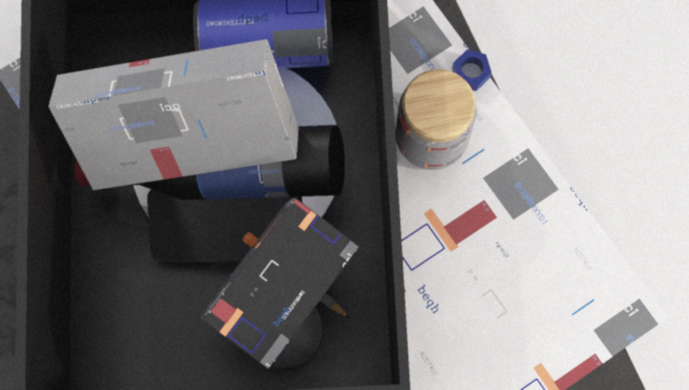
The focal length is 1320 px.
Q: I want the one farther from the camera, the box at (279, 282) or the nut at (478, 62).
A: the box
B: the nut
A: B
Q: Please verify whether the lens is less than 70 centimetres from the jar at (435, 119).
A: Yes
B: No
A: B
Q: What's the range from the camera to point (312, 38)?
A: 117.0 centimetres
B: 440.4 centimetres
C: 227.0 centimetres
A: A
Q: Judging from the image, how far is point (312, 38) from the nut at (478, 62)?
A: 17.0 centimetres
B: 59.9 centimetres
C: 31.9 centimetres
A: A
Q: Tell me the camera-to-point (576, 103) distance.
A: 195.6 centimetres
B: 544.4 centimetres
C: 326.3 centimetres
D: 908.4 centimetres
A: A
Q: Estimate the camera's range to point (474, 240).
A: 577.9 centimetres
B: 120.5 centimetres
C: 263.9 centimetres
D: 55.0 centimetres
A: B
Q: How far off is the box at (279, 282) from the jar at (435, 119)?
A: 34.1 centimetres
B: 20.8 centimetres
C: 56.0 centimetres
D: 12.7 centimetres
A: B
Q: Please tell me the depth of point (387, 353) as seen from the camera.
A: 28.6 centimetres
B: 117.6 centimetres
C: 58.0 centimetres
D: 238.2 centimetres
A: B
